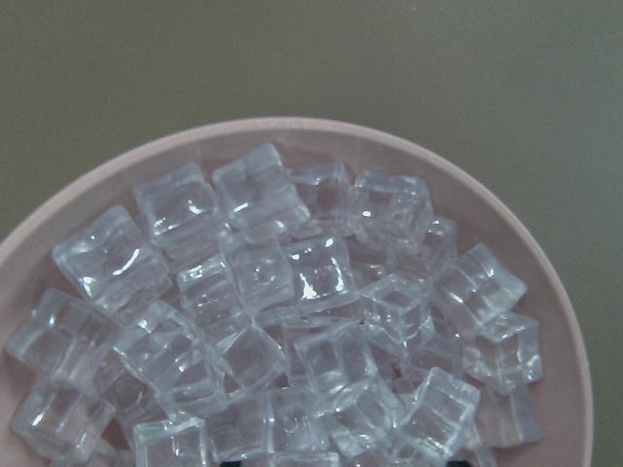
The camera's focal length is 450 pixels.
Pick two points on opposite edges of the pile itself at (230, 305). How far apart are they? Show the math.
Actual size ≈ 15.3 cm
Endpoints: (38, 305), (514, 305)
Size in pixels = 514 - 38 = 476 px
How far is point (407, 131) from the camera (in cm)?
23.3
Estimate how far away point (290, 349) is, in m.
0.17
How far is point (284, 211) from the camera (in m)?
0.14
